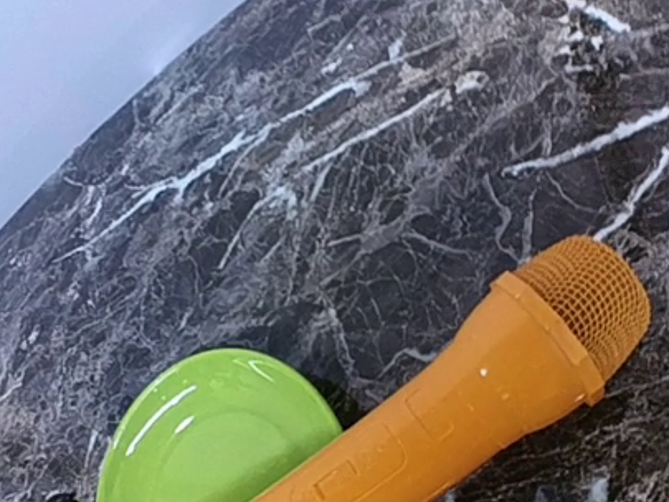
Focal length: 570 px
Is the surface at column 304, row 241 further back in the scene than the surface at column 331, row 461? True or false?
True
Give the depth of the surface at column 124, row 28 relative to the camera. (in mm) Roughly is fine. Use a full sentence.
Looking through the camera, the surface at column 124, row 28 is about 428 millimetres away.
Guess how far the surface at column 387, row 276 is from the lens. (in mm) Roughly is fine. Use a full sentence.
Relative to the camera, the surface at column 387, row 276 sits at a depth of 239 millimetres.
What's the depth to the green plate at column 192, row 461? (in mm) Roughly is fine. Use a full sentence.
Looking through the camera, the green plate at column 192, row 461 is about 243 millimetres away.
